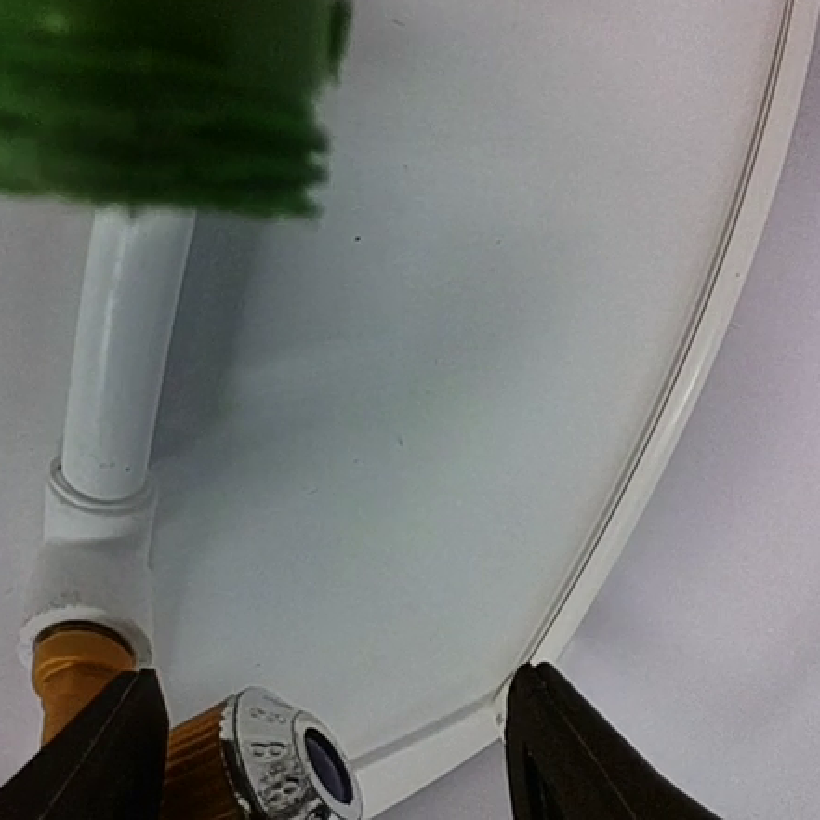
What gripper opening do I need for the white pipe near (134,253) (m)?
0.024 m
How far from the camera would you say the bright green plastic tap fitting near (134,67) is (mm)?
138 mm
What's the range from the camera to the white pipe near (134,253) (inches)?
6.0 in
